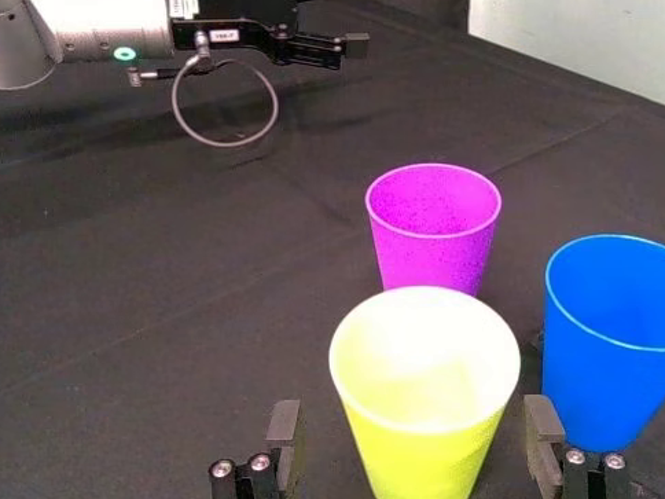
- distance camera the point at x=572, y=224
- Roughly 36.0 centimetres.
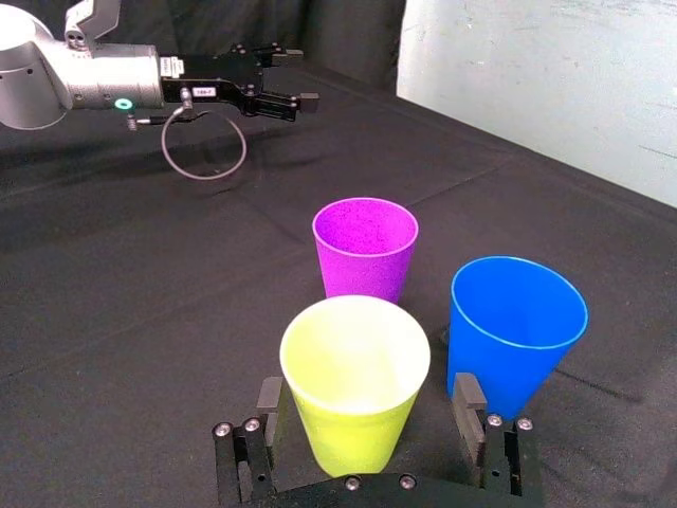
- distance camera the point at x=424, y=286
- Roughly 33.1 centimetres.
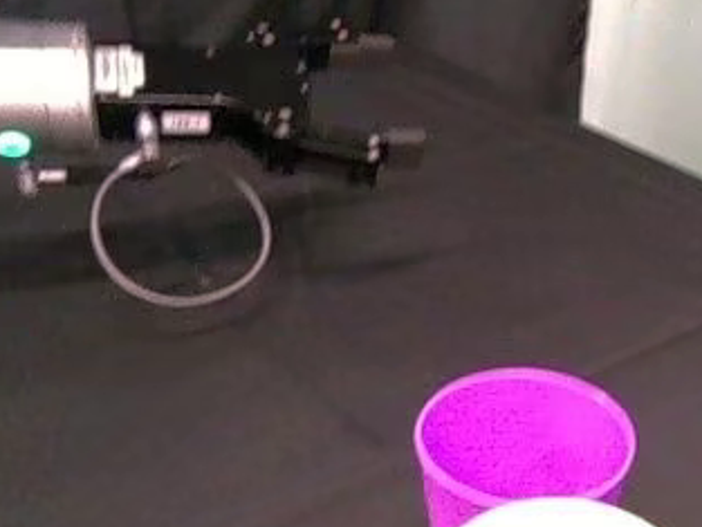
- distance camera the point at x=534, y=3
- Roughly 92.8 centimetres.
